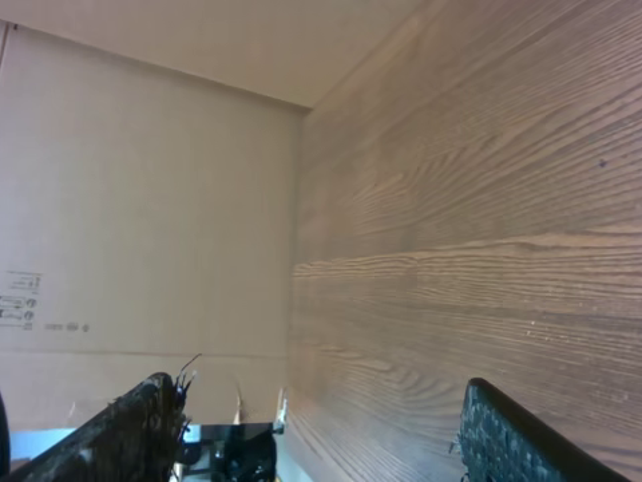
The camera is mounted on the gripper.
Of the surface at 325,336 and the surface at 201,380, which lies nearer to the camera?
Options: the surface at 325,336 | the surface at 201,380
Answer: the surface at 325,336
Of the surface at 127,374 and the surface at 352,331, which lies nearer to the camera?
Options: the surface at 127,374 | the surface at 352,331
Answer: the surface at 352,331
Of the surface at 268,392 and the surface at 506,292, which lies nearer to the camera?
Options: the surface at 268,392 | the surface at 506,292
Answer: the surface at 506,292
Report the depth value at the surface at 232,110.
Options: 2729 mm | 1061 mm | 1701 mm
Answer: 1061 mm
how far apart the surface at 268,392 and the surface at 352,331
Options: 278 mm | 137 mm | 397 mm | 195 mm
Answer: 397 mm
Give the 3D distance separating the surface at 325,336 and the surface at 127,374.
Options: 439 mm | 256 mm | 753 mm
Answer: 439 mm
